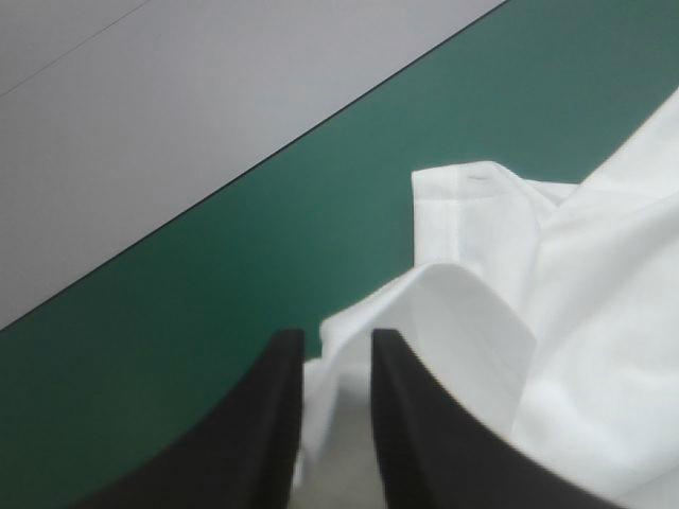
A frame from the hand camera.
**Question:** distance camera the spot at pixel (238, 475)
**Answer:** 2.5 in

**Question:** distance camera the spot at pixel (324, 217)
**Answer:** 12.1 in

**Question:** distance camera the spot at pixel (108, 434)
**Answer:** 11.0 in

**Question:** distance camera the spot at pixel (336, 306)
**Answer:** 11.0 in

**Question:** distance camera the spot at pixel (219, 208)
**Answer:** 13.1 in

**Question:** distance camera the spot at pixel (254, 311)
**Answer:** 11.5 in

